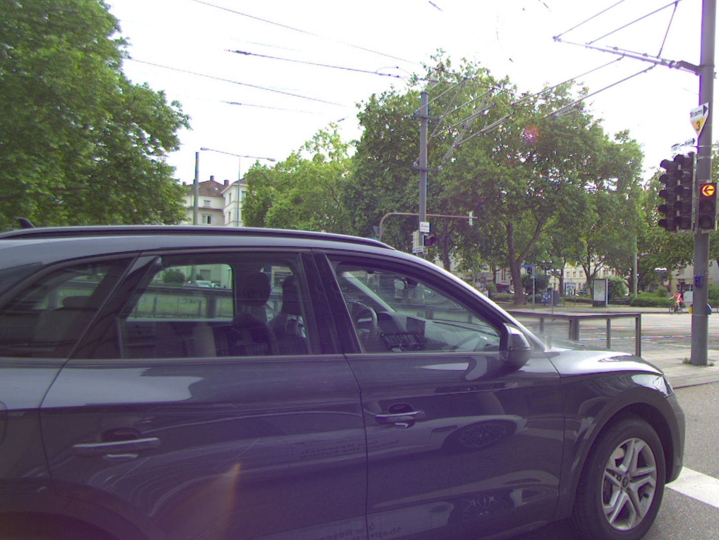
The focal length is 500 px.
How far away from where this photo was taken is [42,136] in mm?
26284

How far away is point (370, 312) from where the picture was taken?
12.8 ft

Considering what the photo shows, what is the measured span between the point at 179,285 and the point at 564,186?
3601 centimetres

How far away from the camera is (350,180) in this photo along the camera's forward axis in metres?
43.7

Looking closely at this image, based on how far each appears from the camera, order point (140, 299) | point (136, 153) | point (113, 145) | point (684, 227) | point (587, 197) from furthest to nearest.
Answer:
point (136, 153)
point (587, 197)
point (113, 145)
point (684, 227)
point (140, 299)

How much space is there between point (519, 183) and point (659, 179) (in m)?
25.5

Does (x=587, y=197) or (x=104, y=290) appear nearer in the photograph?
(x=104, y=290)

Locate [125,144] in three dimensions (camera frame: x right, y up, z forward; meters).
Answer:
(-15.01, 7.83, 34.08)

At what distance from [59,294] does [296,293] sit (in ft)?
2.78

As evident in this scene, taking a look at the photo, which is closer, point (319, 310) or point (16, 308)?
point (16, 308)

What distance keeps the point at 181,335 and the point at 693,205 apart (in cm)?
891

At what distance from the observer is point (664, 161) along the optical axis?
888 centimetres

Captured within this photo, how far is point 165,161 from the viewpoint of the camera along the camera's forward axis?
33239 mm

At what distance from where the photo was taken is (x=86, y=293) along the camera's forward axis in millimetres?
1703

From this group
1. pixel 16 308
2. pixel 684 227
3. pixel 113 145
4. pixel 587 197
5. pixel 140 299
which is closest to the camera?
pixel 16 308

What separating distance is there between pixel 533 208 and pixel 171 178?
29.0 metres

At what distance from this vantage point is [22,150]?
2510 cm

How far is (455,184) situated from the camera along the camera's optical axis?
117 feet

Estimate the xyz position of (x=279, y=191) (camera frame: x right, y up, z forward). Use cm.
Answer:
(-937, 899, 6080)

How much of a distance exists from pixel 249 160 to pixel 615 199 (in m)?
45.4

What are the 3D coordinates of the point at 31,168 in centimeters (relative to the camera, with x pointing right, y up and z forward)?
(-1571, 470, 2587)

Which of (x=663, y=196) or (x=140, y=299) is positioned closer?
(x=140, y=299)

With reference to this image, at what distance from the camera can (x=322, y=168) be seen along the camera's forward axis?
50.7 meters
